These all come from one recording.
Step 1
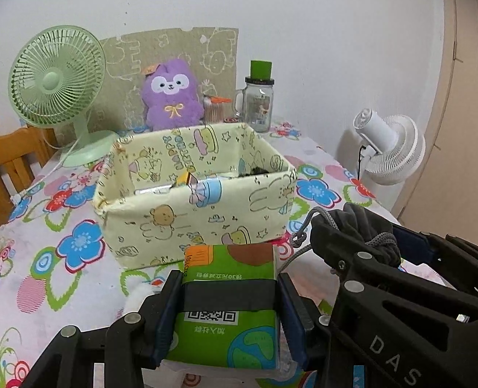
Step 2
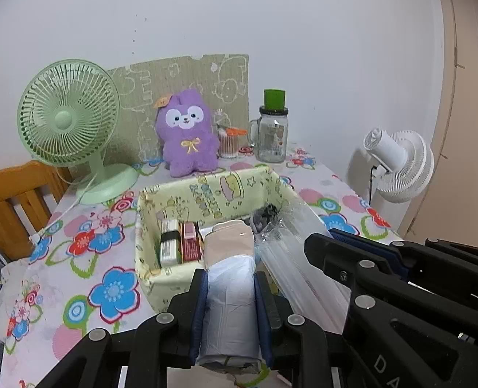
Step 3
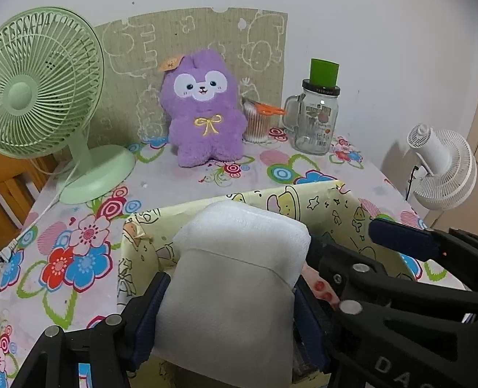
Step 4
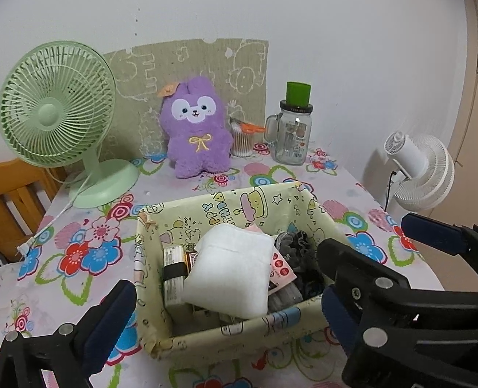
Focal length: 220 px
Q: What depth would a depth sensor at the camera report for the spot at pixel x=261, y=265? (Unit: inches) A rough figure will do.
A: Approx. 8 inches
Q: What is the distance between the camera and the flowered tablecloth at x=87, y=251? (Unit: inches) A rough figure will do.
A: Approx. 11 inches
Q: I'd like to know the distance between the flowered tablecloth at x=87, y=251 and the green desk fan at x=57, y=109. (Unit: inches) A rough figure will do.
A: Approx. 9 inches
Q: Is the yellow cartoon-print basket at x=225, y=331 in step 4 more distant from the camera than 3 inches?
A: Yes
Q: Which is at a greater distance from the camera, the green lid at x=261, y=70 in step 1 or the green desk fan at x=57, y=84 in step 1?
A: The green lid
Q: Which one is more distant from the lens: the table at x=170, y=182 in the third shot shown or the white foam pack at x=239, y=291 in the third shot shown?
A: The table
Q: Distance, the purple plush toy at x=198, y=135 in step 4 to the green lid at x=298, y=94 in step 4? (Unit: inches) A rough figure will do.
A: Approx. 9 inches
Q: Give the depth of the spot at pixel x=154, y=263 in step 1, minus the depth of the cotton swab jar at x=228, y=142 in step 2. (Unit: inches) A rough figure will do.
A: -14 inches
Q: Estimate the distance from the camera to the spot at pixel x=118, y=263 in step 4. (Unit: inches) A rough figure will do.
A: Approx. 11 inches
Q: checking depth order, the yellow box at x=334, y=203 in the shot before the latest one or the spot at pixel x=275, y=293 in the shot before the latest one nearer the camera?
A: The spot at pixel x=275, y=293 in the shot before the latest one
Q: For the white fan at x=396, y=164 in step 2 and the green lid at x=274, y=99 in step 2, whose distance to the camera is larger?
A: The white fan
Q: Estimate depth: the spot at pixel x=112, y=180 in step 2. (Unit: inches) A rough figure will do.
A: Approx. 19 inches
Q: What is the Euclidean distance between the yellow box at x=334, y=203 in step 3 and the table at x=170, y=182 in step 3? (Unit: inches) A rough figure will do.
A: Approx. 10 inches
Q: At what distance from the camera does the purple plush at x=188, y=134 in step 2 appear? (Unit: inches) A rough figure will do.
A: Approx. 19 inches
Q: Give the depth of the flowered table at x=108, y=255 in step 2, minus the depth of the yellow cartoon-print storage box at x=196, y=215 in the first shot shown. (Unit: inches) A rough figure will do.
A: 4 inches
